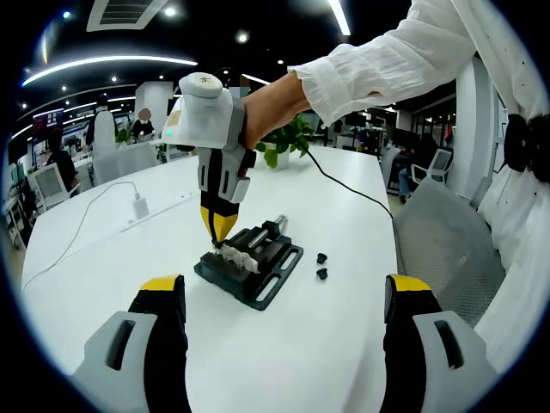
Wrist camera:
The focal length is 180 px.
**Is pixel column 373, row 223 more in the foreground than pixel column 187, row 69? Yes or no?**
yes

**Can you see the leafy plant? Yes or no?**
yes

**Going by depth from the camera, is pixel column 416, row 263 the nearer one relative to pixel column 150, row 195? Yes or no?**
yes

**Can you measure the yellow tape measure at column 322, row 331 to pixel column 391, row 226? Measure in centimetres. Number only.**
not in view

